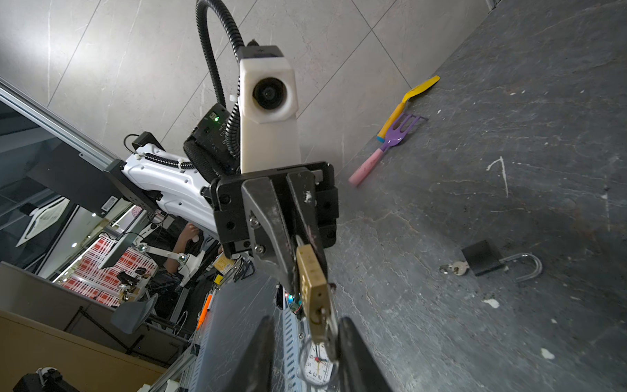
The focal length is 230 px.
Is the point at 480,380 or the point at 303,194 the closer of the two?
the point at 303,194

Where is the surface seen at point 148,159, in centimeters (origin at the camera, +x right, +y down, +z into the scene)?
(-27.1, -5.6, 37.3)

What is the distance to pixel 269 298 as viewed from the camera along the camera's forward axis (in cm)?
56.4

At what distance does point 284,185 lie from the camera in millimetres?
169

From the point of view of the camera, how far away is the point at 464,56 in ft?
1.807

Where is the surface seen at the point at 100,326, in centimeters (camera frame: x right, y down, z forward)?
(-213.2, 122.1, 226.9)

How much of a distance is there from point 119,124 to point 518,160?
0.882 m

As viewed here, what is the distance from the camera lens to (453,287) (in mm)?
287

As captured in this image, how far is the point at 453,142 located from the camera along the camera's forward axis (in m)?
0.421

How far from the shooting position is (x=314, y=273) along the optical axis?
0.333 feet

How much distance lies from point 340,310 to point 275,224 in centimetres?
31.2

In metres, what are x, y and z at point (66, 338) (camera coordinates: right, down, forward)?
(-1.849, 0.997, 1.689)

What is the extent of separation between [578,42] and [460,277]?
1.225 feet

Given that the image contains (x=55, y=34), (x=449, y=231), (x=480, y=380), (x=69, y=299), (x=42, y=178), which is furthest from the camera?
(x=69, y=299)

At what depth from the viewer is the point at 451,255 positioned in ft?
1.015

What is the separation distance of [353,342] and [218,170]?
0.683 ft

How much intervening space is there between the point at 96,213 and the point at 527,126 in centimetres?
112.2

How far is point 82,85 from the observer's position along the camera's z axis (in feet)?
1.901

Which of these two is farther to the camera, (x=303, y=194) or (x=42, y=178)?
(x=42, y=178)

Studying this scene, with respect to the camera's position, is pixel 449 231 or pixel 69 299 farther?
pixel 69 299

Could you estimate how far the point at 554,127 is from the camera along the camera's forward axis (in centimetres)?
30.6

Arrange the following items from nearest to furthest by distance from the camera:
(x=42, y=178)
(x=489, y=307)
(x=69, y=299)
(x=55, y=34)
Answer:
1. (x=489, y=307)
2. (x=55, y=34)
3. (x=42, y=178)
4. (x=69, y=299)

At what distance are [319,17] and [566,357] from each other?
0.713 m
